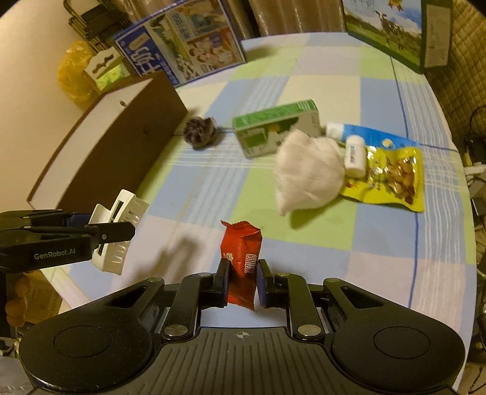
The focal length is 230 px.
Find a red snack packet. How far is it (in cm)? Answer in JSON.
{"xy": [241, 258], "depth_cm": 12.4}
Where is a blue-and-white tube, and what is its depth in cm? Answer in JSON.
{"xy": [364, 132], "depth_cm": 25.2}
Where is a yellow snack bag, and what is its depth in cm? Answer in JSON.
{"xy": [392, 179], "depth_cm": 20.9}
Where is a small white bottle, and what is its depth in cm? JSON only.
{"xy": [355, 156], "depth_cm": 22.3}
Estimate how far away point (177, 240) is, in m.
0.281
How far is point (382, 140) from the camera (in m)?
0.246
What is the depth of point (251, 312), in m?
0.206
